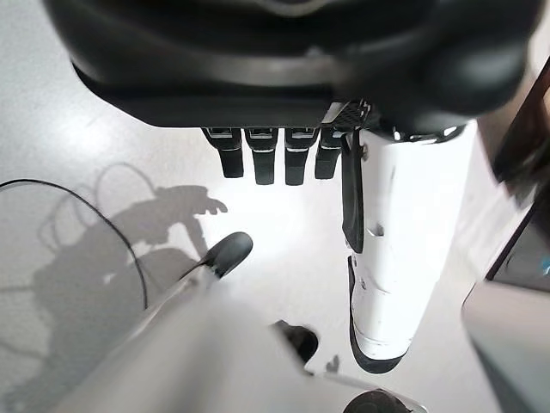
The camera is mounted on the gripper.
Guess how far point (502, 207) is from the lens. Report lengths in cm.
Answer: It's about 67.4 centimeters away.
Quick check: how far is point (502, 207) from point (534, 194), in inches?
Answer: About 4.0 inches.
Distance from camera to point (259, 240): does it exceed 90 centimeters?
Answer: no
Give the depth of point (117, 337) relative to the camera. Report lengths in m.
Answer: Somewhere near 0.522 meters.
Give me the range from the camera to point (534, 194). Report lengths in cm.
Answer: It's about 69.1 centimeters away.
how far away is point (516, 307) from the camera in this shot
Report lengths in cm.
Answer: It's about 56.8 centimeters away.
